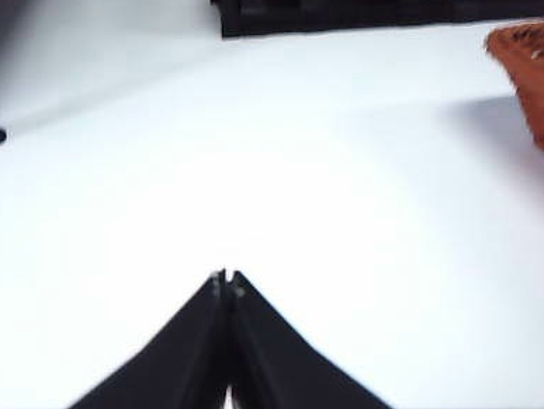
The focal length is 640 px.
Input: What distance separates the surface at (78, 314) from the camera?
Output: That's 0.275m.
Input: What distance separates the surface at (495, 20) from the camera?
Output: That's 0.593m.
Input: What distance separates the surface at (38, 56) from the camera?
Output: That's 0.510m.
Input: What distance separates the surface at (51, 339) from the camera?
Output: That's 0.263m.
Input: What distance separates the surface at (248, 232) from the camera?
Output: That's 0.325m.
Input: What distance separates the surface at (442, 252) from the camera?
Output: That's 0.318m.
